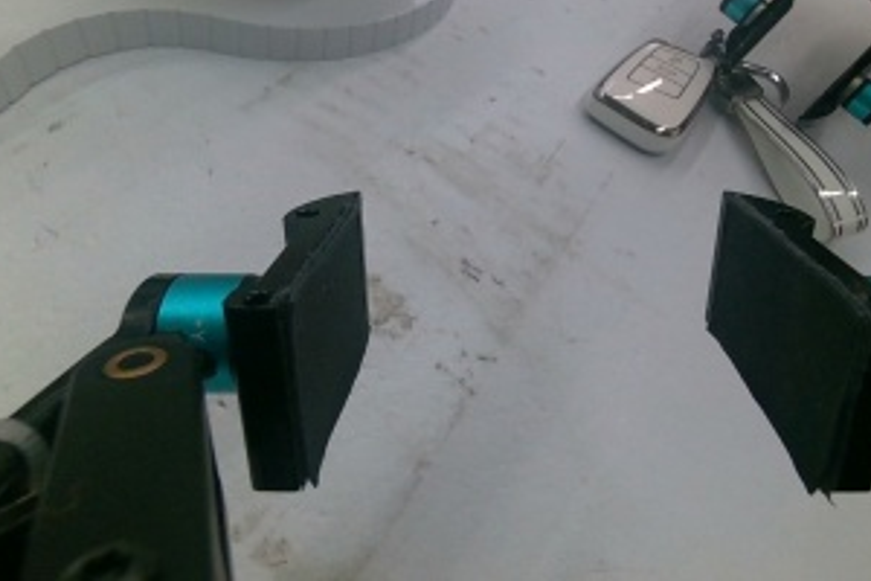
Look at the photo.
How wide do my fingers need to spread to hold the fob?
0.038 meters
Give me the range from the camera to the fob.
0.261 meters
